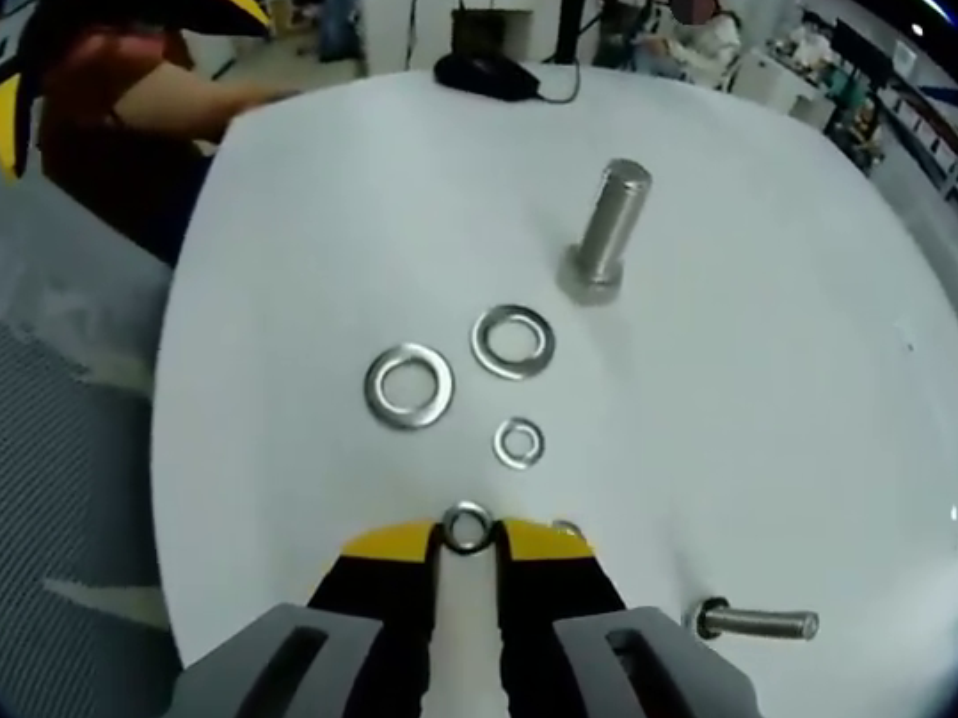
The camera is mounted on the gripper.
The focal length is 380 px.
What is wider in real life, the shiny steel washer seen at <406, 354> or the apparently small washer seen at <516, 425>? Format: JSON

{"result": "shiny steel washer"}

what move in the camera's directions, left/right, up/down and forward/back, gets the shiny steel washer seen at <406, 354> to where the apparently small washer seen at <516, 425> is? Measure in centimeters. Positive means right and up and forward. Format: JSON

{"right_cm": 4.4, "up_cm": -2.8, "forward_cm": -1.5}

